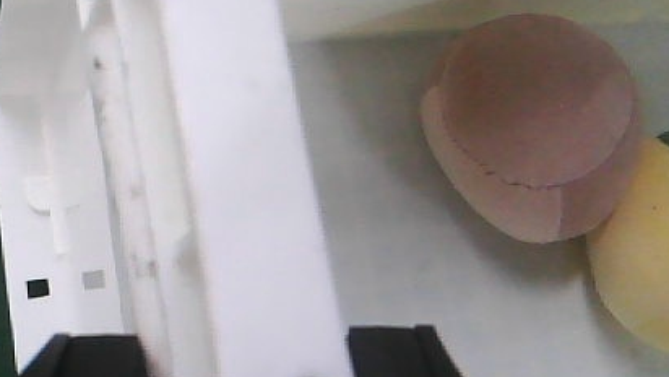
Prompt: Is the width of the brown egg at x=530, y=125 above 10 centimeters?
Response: no

